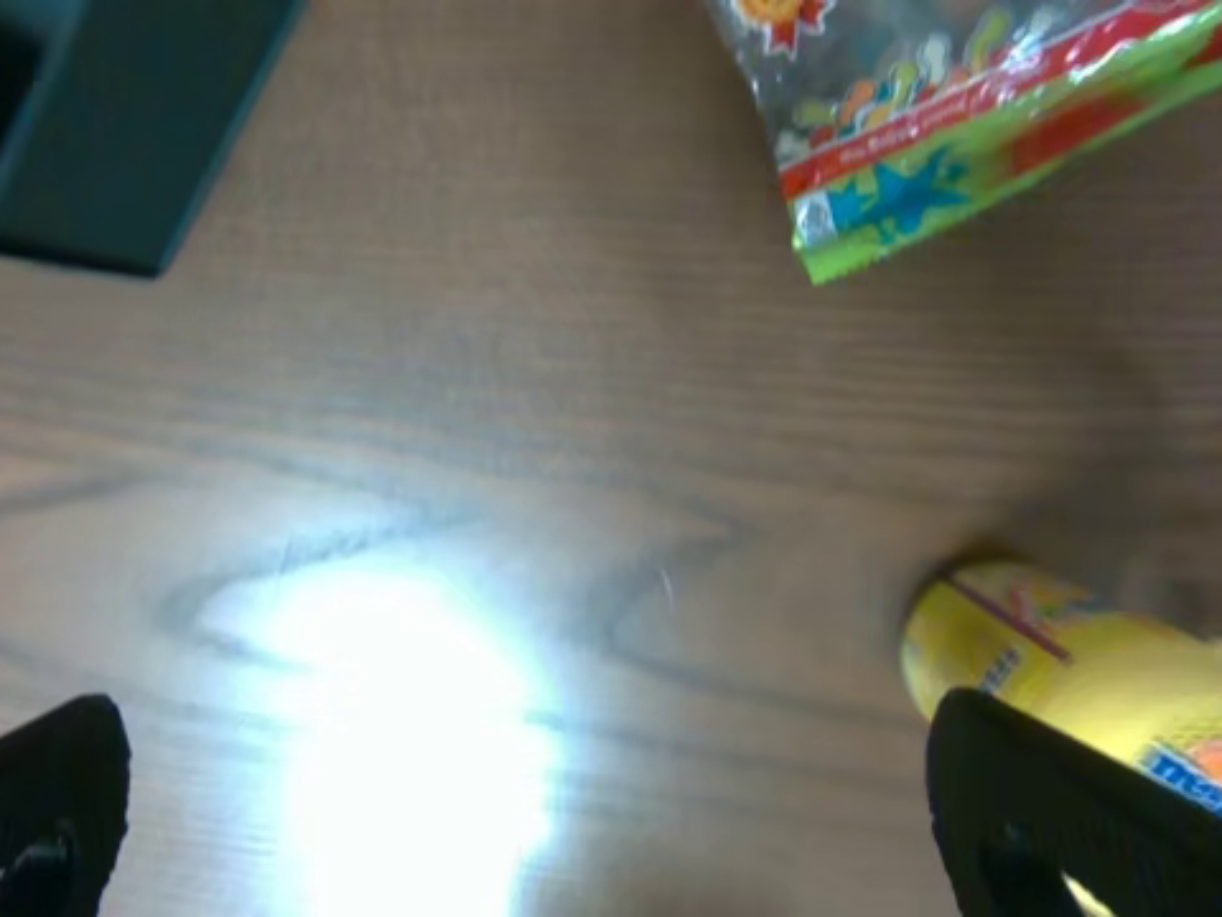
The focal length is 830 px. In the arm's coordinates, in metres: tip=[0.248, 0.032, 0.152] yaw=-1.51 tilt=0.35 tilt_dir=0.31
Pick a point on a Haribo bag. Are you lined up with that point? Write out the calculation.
Haribo bag: at (933, 98)
Spot straight below the gripper: (564, 518)
Offset right in the picture: about 0.093 m
Offset up in the picture: about 0.114 m
Picture right, in the arm's axes = (cos(yaw), sin(yaw)) = (cos(-1.51), sin(-1.51)) = (0.061, -0.998)
Picture up, in the arm's axes = (-sin(yaw), cos(yaw)) = (0.998, 0.061)
Move = offset right * picture right + offset up * picture up = 0.093 * (0.061, -0.998) + 0.114 * (0.998, 0.061) = (0.119, -0.086) m
Goal = tip + move = (0.248, 0.032) + (0.119, -0.086) = (0.367, -0.054) m
Distance to move = sqrt(0.119^2 + (-0.086)^2) = 0.147 m
Lined up (within 0.02 m)? 0.147 >= 0.02, so no
